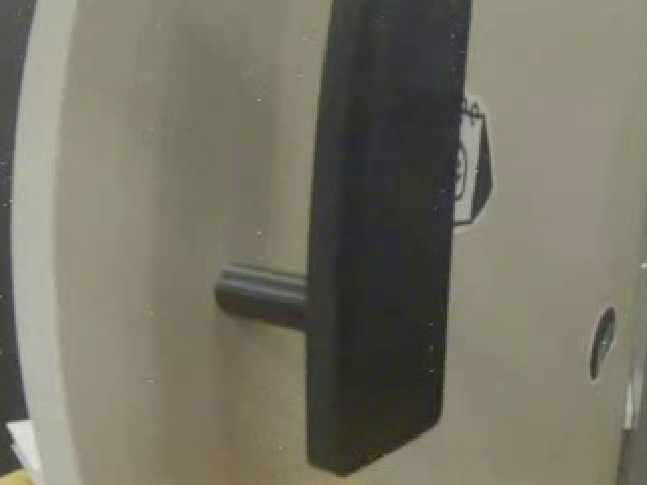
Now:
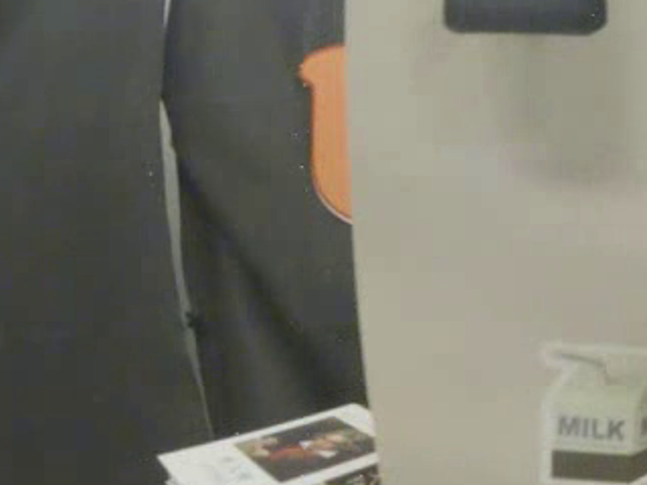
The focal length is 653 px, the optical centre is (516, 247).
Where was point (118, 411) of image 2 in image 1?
out of view
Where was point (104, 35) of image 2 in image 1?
[2, 58]
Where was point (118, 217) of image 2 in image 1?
out of view
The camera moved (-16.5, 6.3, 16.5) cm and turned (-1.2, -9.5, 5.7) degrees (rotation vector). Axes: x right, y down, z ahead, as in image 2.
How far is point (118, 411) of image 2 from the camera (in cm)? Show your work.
In image 1: out of view, so can't triangulate
Depth by eye ≈ 88.9 cm
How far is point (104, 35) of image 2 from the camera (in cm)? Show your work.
In image 1: (2, 58)
Lens distortion: too large to triangulate
Depth by eye ≈ 85.6 cm
